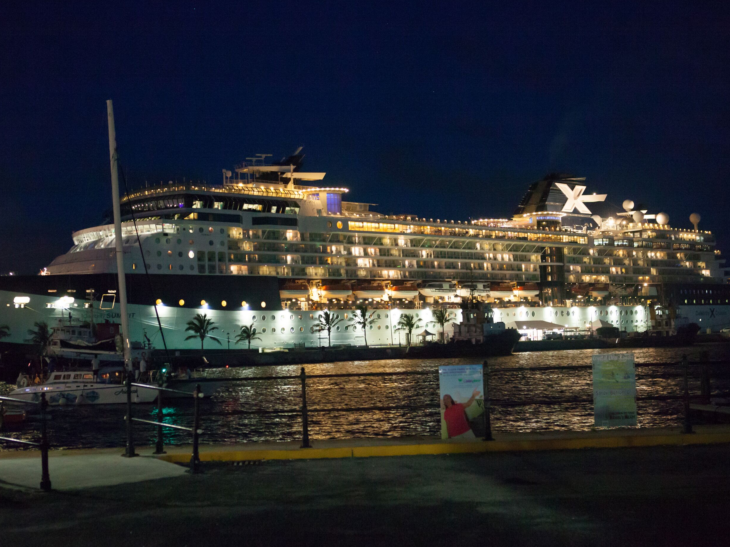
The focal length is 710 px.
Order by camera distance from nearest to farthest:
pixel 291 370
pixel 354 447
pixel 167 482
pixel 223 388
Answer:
pixel 167 482
pixel 354 447
pixel 223 388
pixel 291 370

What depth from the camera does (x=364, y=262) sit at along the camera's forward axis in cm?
6770

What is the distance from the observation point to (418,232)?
239 feet

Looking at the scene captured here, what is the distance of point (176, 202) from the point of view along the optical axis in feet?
185

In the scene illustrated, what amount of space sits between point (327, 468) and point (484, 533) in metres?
3.11

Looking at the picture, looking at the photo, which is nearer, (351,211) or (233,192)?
(233,192)

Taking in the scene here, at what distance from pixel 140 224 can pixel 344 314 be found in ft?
62.9

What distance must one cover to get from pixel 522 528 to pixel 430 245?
225ft

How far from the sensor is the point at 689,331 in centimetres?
7708

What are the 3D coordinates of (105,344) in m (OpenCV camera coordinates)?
(-16.37, 4.47, 44.30)

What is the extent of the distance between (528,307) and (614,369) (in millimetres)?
69181

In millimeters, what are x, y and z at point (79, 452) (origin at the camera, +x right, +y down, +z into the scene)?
(-3896, 2443, 9593)

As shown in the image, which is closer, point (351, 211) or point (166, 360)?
point (166, 360)

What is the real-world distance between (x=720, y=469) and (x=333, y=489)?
435cm

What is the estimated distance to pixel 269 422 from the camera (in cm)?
2690

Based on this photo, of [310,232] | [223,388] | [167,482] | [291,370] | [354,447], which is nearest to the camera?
[167,482]

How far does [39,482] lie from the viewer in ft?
25.1

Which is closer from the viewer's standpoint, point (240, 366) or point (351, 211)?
point (240, 366)

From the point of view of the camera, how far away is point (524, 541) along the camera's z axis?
5484 millimetres

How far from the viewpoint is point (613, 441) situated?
958cm

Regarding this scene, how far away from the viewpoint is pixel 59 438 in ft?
78.4

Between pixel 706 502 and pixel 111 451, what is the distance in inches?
297

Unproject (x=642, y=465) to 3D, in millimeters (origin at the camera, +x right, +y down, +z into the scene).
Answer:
(3226, 2235, 8298)
